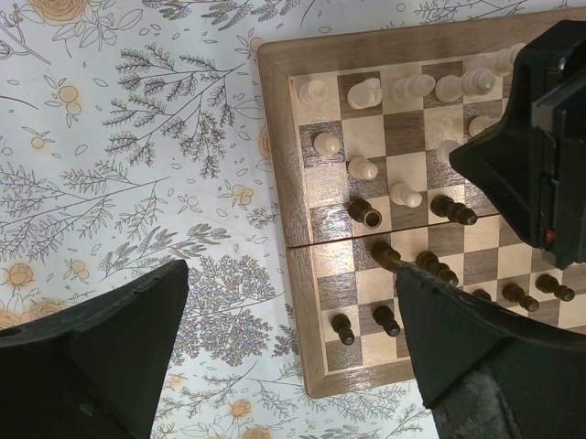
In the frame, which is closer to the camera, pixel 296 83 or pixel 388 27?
pixel 296 83

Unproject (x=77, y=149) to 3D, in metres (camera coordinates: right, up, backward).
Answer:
(-0.160, 0.054, -0.261)

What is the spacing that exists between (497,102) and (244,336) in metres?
0.277

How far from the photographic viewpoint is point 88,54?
246mm

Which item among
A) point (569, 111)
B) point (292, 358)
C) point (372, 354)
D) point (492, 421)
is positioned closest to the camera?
point (492, 421)

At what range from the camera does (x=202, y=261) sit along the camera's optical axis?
29.4 cm

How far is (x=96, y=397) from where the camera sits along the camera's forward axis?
81mm

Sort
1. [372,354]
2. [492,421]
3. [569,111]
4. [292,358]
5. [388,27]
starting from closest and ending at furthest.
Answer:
[492,421] → [569,111] → [388,27] → [372,354] → [292,358]

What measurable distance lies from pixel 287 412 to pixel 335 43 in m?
0.323

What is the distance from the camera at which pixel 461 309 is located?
91 millimetres

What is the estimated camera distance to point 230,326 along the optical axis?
0.312 meters

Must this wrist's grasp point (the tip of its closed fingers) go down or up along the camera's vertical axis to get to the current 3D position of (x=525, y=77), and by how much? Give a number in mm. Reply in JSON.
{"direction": "up", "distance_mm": 70}

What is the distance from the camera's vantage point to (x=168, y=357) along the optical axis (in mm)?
129

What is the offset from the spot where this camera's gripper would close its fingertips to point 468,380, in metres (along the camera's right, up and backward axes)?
(0.045, -0.019, 0.063)

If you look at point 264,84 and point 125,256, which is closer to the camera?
point 264,84

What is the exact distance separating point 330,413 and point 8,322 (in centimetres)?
29.5

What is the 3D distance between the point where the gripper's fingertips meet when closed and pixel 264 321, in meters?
0.181

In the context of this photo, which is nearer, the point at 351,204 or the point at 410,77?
the point at 410,77

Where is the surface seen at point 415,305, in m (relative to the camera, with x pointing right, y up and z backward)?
(0.042, -0.029, -0.124)

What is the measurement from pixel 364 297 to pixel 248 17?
0.229 meters

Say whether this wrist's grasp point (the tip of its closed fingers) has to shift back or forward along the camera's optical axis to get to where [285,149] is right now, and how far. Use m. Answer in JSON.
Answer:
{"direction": "forward", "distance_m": 0.104}

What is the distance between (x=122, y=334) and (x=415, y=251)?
23.9 centimetres

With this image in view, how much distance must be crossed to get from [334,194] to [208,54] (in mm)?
136

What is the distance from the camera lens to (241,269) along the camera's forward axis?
0.984 ft

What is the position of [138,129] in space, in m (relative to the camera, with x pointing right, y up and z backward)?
(-0.115, 0.069, -0.263)

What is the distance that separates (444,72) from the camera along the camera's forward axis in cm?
25.3

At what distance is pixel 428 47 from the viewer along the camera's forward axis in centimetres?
24.7
